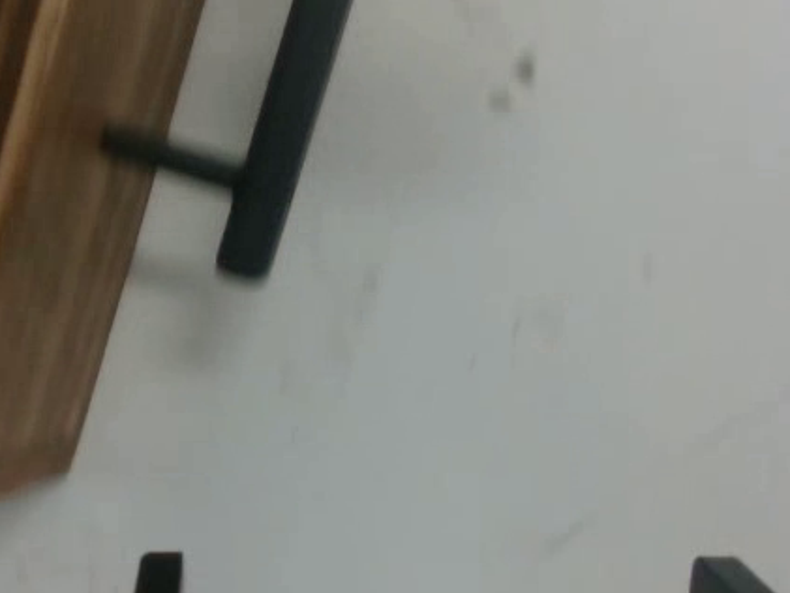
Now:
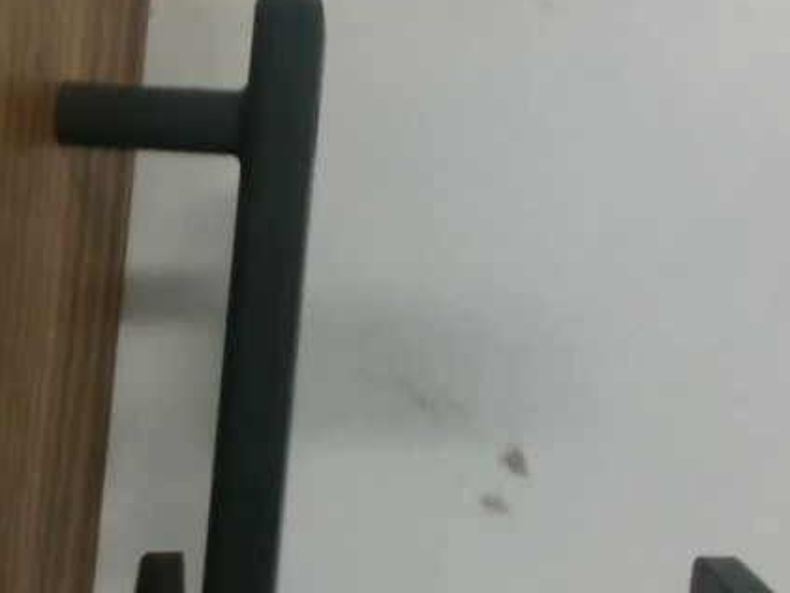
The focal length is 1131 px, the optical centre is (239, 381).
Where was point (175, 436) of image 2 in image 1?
[258, 15]
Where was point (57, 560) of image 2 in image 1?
[155, 71]
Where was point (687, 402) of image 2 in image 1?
[670, 55]
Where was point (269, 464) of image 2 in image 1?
out of view
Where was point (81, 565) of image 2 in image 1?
[168, 95]
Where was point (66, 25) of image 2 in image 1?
out of view
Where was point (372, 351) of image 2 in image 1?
out of view
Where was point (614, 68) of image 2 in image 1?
out of view
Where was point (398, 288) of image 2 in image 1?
out of view
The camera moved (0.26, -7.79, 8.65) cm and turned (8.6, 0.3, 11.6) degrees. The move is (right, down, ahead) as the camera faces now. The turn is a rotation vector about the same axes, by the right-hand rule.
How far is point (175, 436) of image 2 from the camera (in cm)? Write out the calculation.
In image 1: (258, 15)
Lens distortion: small
With the camera's turn undone = (258, 15) rotated by (-8.6, -0.3, -11.6) degrees = (197, 198)
Disparity in y = 198 - 436 = -238 px
Pixels from centre = 198 - 381 = -183 px
Depth = (focal length * move down - pixels from centre * move ahead) / disparity = (1131 * (-7.79) - (-183) * 8.65) / (-238) = (-8810.49 - (-1582.95)) / (-238) = -7227.54 / (-238) = 30.4 cm
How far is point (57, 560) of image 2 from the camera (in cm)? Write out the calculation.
In image 1: (155, 71)
Lens distortion: small
With the camera's turn undone = (155, 71) rotated by (-8.6, -0.3, -11.6) degrees = (109, 269)
Disparity in y = 269 - 560 = -291 px
Pixels from centre = 269 - 381 = -112 px
Depth = (focal length * move down - pixels from centre * move ahead) / disparity = (1131 * (-7.79) - (-112) * 8.65) / (-291) = (-8810.49 - (-968.8)) / (-291) = -7841.69 / (-291) = 26.9 cm
